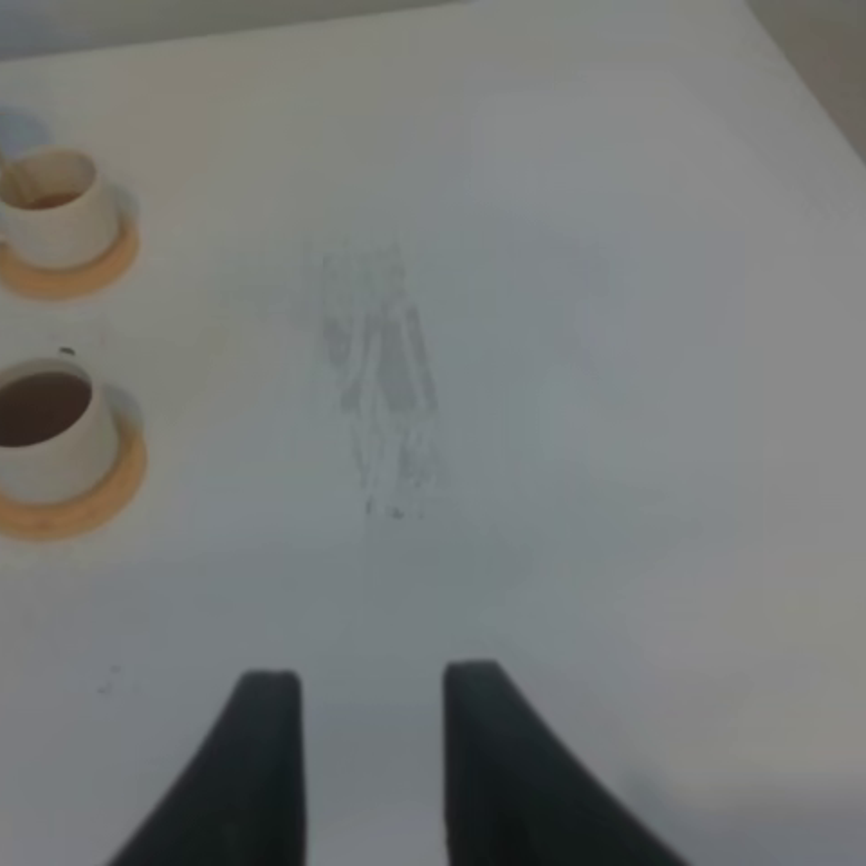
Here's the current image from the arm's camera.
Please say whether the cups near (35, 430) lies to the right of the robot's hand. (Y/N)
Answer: N
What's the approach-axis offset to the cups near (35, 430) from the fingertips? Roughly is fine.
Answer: 12 in more.
